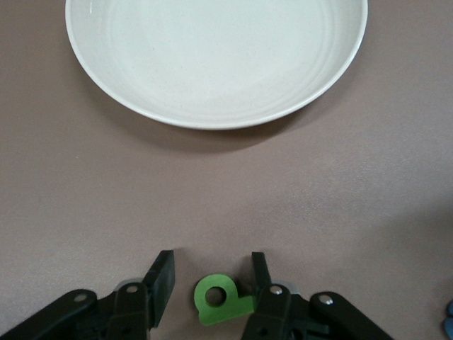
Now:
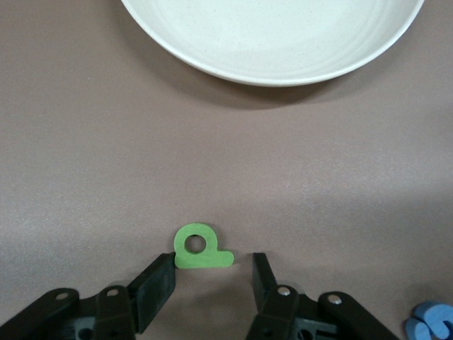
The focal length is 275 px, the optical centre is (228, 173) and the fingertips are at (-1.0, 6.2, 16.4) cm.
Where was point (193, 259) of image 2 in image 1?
[217, 313]
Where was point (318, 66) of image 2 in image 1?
[289, 96]
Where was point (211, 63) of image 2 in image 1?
[190, 116]
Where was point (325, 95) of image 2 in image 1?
[302, 119]
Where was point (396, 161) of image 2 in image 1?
[385, 164]
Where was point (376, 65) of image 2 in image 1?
[343, 81]
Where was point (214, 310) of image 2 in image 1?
out of view
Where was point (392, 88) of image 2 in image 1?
[362, 98]
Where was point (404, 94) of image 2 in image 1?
[375, 102]
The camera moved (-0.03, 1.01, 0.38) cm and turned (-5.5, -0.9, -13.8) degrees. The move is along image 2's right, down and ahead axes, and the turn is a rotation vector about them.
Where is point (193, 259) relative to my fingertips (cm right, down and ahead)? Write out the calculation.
Match in image 1: (217, 313)
Lens distortion: small
Without the rotation = (217, 313) rotated by (5.5, 0.9, 13.8) degrees = (193, 276)
Disparity in y = 276 - 259 = 17 px
Pixels from centre = 276 - 173 = 103 px
Depth = (focal length * move down - pixels from centre * move ahead) / disparity = (275 * 1.01 - 103 * 0.38) / 17 = (277.75 - 39.14) / 17 = 238.61 / 17 = 14.0 cm
Right of the camera = (x - centre x) * depth / focal length = (193 - 228) * 14.0 / 275 = -1.8 cm
Down from the camera = (y - centre y) * depth / focal length = (259 - 173) * 14.0 / 275 = 4.4 cm
Offset = (right, down, depth) - fingertips = (-1.8, 4.4, 14.0) - (-1.0, 6.2, 16.4) = (-0.8, -1.8, -2.4) cm
If I closed now, would that point be between the fingertips? no
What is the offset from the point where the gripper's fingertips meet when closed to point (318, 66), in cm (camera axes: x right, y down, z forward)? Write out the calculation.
Match in image 1: (289, 96)
Lens distortion: small
Without the rotation = (289, 96) rotated by (5.5, 0.9, 13.8) degrees = (316, 85)
Disparity in y = 85 - 66 = 19 px
Pixels from centre = 85 - 173 = -88 px
Depth = (focal length * move down - pixels from centre * move ahead) / disparity = (275 * 1.01 - (-88) * 0.38) / 19 = (277.75 - (-33.44)) / 19 = 311.19 / 19 = 16.4 cm
Right of the camera = (x - centre x) * depth / focal length = (318 - 228) * 16.4 / 275 = 5.4 cm
Down from the camera = (y - centre y) * depth / focal length = (66 - 173) * 16.4 / 275 = -6.4 cm
Offset = (right, down, depth) - fingertips = (5.4, -6.4, 16.4) - (-1.0, 6.2, 16.4) = (6.4, -12.6, 0.0) cm
If I closed now, would that point be between the fingertips? no
